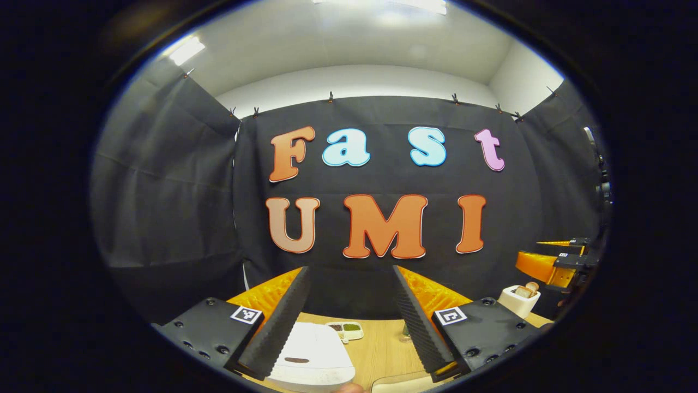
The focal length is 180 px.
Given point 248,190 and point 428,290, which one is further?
point 248,190

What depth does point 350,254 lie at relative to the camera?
0.751 metres

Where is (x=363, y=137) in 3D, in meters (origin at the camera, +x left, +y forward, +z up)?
(-0.071, 0.827, 0.354)

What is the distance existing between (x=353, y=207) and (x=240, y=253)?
0.795 m

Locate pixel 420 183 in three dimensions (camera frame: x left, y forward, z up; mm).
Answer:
(-311, 720, 77)

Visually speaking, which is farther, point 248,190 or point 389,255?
point 248,190

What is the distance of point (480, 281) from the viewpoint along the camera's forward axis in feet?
1.740

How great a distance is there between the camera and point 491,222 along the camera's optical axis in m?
0.582

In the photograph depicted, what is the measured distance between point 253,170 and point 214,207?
1.258 ft

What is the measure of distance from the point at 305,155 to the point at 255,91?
129.1 centimetres

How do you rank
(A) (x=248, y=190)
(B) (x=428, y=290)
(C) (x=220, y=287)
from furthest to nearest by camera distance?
1. (A) (x=248, y=190)
2. (C) (x=220, y=287)
3. (B) (x=428, y=290)

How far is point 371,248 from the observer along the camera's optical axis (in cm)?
73.5

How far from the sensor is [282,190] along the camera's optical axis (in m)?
0.909

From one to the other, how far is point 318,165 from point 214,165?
0.649 metres

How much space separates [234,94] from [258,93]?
0.484m

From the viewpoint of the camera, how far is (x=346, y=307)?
0.717 meters

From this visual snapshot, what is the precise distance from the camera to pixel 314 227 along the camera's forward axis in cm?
82.1

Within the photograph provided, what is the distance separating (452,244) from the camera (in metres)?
0.644

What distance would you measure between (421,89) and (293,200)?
52.73 inches

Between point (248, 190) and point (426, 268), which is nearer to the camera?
point (426, 268)

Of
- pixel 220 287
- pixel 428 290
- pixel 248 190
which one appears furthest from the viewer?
pixel 248 190

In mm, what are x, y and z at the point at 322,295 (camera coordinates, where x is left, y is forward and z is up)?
(143, 760, -556)

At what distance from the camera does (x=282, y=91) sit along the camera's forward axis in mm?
1253
